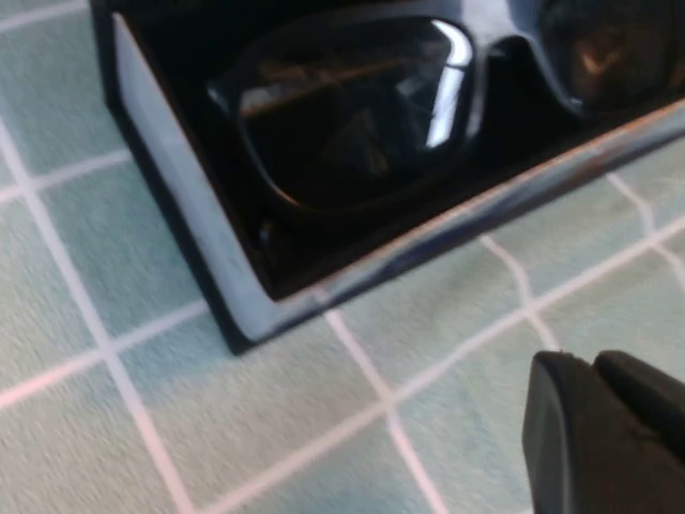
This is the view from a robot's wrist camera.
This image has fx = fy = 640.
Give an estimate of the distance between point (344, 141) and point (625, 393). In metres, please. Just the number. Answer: 0.069
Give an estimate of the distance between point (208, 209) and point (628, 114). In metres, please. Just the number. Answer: 0.101
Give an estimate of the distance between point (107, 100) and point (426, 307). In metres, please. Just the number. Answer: 0.092
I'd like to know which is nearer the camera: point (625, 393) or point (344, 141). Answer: point (625, 393)
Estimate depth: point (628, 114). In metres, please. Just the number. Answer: 0.153
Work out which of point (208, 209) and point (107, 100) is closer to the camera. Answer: point (208, 209)
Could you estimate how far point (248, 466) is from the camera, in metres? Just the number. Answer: 0.139
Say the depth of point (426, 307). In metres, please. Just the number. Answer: 0.160
